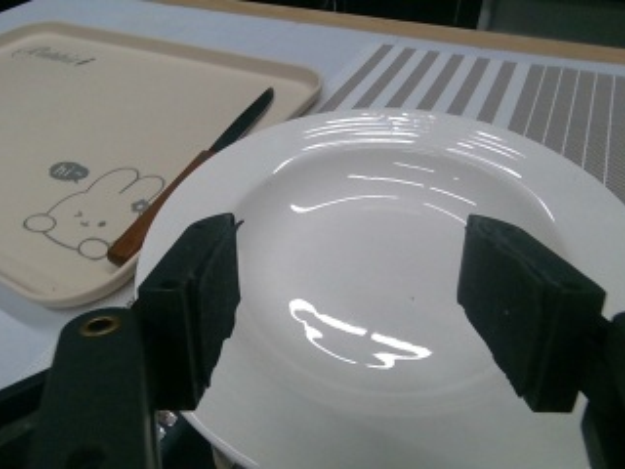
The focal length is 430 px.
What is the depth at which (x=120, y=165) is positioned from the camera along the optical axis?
287mm

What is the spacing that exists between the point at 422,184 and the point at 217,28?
352 mm

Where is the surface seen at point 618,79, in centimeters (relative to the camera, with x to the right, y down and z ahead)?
(24.6, -12.5, 33.7)

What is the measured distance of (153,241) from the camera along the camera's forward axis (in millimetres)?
187

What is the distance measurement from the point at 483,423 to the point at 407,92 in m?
0.27

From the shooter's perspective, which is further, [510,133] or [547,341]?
[510,133]

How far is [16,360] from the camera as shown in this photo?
190mm

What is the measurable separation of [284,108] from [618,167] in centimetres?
23.0

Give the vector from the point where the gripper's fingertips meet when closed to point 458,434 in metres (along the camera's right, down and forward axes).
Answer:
(0.035, 0.055, 0.016)

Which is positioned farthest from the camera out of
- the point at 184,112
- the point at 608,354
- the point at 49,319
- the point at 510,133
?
the point at 184,112

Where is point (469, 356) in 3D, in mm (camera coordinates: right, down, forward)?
(64, 50, 173)

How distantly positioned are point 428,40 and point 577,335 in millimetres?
430

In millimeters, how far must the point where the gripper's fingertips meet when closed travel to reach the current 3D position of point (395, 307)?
92

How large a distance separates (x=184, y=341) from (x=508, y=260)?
6.2cm

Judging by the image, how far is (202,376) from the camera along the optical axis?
7.4 centimetres

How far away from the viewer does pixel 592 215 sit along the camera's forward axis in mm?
186

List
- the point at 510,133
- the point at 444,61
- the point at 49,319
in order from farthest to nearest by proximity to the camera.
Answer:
the point at 444,61 → the point at 510,133 → the point at 49,319

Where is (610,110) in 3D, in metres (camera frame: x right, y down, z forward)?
(0.216, -0.090, 0.304)

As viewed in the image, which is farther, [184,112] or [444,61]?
[444,61]

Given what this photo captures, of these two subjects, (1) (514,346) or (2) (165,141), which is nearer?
(1) (514,346)

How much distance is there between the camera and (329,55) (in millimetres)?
400

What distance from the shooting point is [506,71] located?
357mm

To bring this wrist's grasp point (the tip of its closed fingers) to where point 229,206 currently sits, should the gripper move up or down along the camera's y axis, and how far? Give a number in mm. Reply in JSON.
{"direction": "up", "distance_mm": 21}

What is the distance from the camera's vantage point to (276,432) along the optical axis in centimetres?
12.9

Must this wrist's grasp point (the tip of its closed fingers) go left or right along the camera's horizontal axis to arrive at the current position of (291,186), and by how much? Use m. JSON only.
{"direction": "left", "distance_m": 0.021}

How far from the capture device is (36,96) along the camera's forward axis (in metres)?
0.37

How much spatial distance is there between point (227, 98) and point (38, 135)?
14.5 cm
